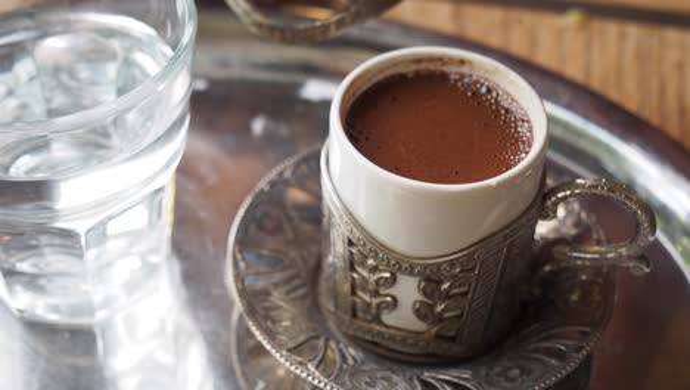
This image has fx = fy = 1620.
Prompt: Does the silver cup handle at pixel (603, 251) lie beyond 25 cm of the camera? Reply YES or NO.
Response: YES

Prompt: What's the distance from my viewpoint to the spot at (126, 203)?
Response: 44.6 cm

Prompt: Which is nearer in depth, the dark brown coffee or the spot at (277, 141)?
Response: the dark brown coffee

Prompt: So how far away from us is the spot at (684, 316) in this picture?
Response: 45.6 cm

